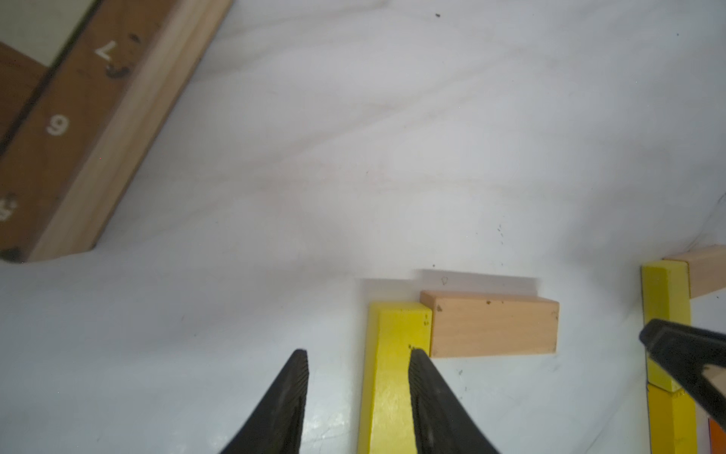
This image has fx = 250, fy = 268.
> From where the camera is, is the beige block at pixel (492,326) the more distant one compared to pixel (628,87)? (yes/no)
no
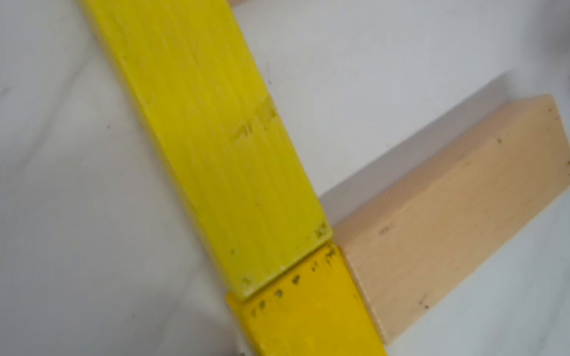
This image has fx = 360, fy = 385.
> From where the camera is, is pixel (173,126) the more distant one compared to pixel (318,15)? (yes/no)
no
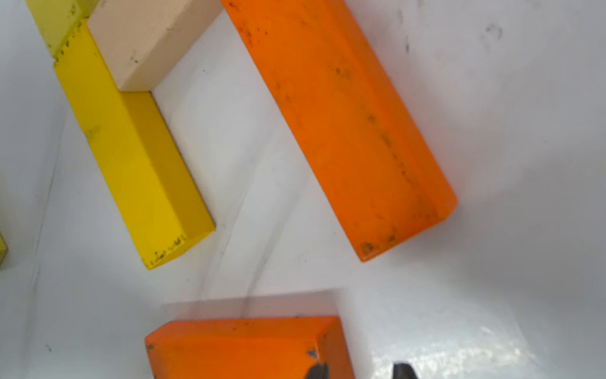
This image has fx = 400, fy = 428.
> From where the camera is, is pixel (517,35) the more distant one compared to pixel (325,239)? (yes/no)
no
